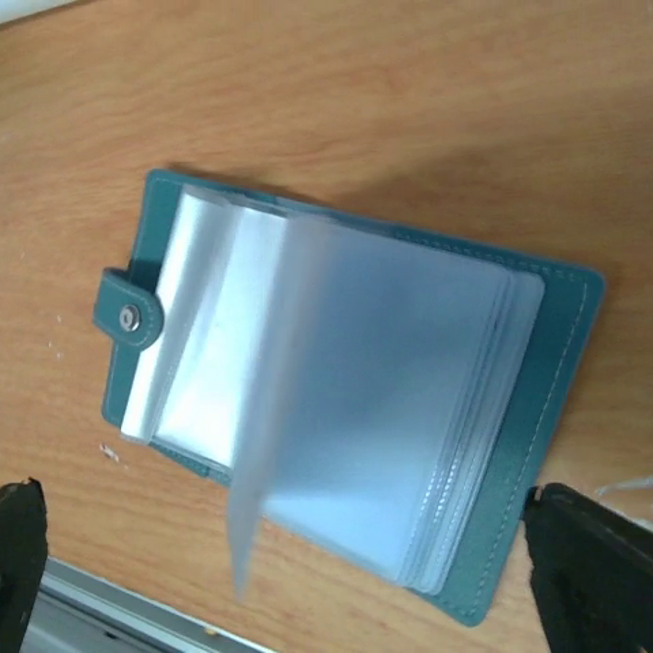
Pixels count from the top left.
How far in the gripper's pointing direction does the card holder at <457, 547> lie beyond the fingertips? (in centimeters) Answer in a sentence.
The forward distance from the fingertips along the gripper's pointing direction to the card holder at <457, 547> is 3.5 centimetres.
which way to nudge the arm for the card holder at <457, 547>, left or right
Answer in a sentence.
Aligning the TCP with the card holder at <457, 547> requires a shift to the right.
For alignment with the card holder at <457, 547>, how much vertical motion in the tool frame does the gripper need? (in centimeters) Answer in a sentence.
The up/down move of the end effector in its own frame that lines it up with the card holder at <457, 547> is 4.8 centimetres down.
